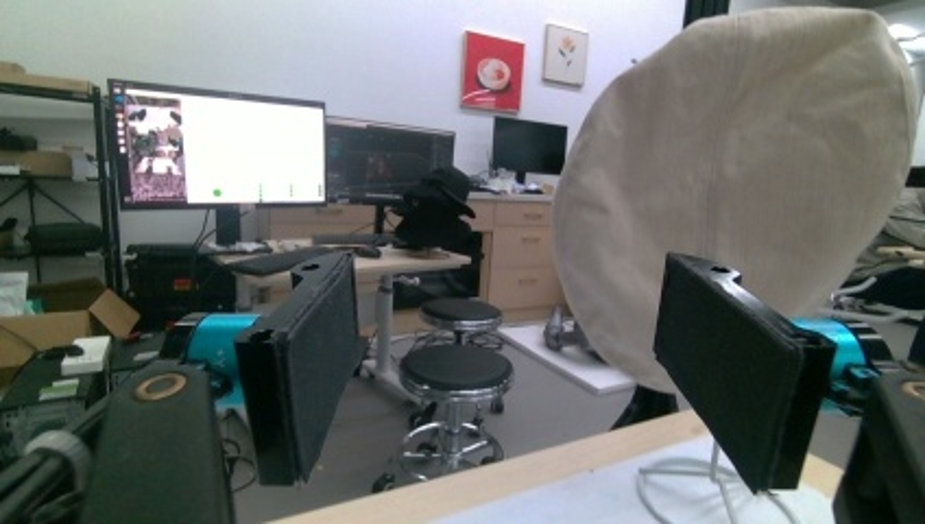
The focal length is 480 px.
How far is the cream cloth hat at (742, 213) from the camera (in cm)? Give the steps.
True span: about 19.2 cm
Edge pixels: (638, 64), (810, 311)
Apparent span = sqrt((810 - 638)^2 + (311 - 64)^2) = 301 px
Depth = focal length * true span / apparent span = 480 * 19.2 / 301 = 30.6 cm
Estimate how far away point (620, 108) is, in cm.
31.0
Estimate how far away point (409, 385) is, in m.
1.234
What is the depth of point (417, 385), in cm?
120.8
